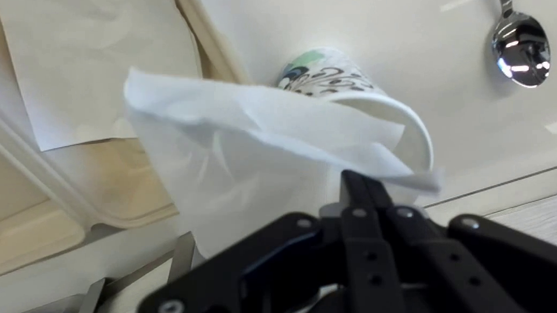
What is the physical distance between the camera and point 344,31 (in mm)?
270

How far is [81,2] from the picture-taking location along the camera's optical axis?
0.249 metres

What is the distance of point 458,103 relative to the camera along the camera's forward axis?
30.5 centimetres

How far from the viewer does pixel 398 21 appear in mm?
268

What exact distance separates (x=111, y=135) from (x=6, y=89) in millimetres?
70

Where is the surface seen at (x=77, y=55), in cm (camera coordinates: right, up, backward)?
(-13.4, 6.8, -26.7)

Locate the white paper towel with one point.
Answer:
(240, 166)

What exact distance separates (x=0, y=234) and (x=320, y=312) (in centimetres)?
35.9

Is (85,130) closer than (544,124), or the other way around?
(85,130)

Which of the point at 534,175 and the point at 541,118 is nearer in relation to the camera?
the point at 541,118

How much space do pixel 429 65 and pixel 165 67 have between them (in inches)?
7.44

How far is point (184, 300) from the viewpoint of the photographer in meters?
0.088

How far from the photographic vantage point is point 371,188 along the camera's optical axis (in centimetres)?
14.7

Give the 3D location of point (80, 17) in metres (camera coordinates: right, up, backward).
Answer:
(-0.126, 0.089, -0.254)

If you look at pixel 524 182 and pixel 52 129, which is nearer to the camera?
pixel 52 129

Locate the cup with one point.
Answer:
[330,72]

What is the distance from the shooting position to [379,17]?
0.266 m

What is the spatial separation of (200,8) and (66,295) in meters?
0.341

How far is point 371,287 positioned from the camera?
0.279 feet
